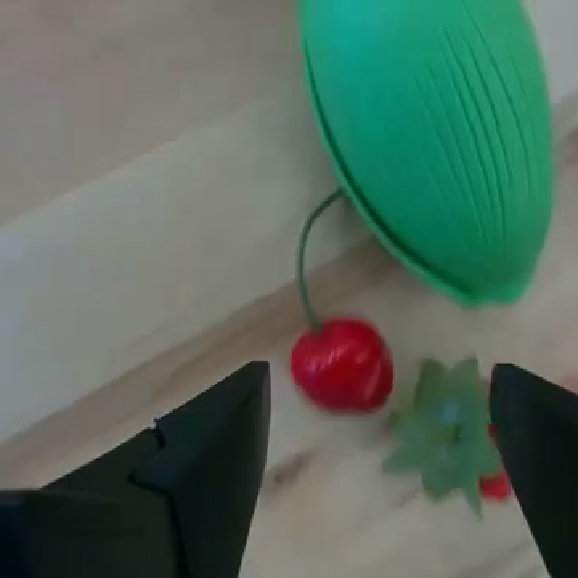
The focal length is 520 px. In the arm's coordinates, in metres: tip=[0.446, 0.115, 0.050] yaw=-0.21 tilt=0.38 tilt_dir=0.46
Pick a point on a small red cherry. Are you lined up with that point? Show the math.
Small red cherry: at (342, 365)
Where the gripper would land: (356, 365)
Gap right in the image ≈ -0.003 m
Gap up in the image ≈ 0.000 m
Image right, in the arm's axes = (cos(yaw), sin(yaw)) = (cos(-0.21), sin(-0.21)) = (0.978, -0.208)
Image up, in the arm's axes = (-sin(yaw), cos(yaw)) = (0.208, 0.978)
Move = gap right × image right + gap up × image up = -0.003 × (0.978, -0.208) + 0.000 × (0.208, 0.978) = (-0.003, 0.001) m
Goal = tip + move = (0.446, 0.115) + (-0.003, 0.001) = (0.443, 0.116) m
Length of the move = √((-0.003)² + 0.001²) = 0.003 m
Lined up (within 0.02 m)? 0.003 < 0.02, so yes
